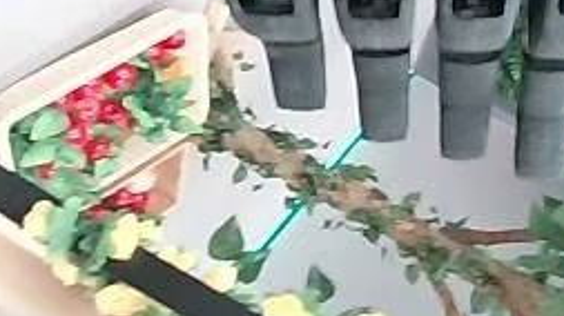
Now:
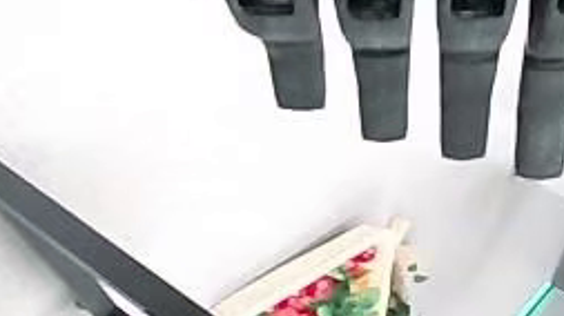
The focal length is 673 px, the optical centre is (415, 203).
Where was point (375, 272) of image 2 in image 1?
[188, 59]
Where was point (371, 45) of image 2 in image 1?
on the gripper
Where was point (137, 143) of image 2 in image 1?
out of view
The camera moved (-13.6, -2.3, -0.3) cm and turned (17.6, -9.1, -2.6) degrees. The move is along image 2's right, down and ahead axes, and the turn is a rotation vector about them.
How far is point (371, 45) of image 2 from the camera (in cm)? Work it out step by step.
Match in image 1: it moves with the camera, so can't triangulate
Depth by eye ≈ 13.7 cm
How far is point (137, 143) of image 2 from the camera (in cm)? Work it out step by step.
Match in image 1: out of view, so can't triangulate
Depth by eye ≈ 76.6 cm
